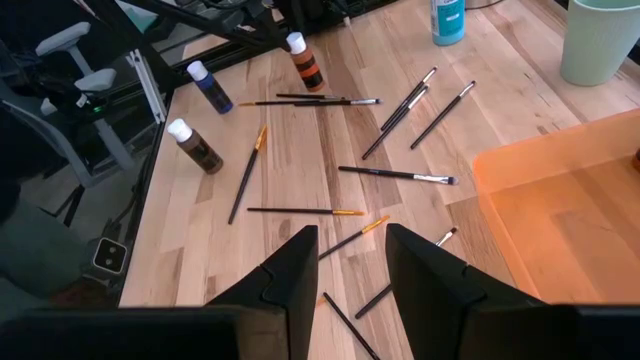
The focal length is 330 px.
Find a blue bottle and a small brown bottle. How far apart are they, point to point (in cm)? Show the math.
Blue bottle: at (452, 26), depth ~ 49.7 cm
Small brown bottle: at (192, 143), depth ~ 46.8 cm
Difference across the image ~ 42.7 cm
Depth difference = 49.7 - 46.8 = 2.9 cm
Distance = sqrt(difference across the image**2 + depth difference**2) = sqrt(42.7**2 + 2.9**2) = 42.8 cm
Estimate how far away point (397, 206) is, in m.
0.388
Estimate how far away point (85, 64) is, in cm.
151.5
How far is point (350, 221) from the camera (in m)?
0.396
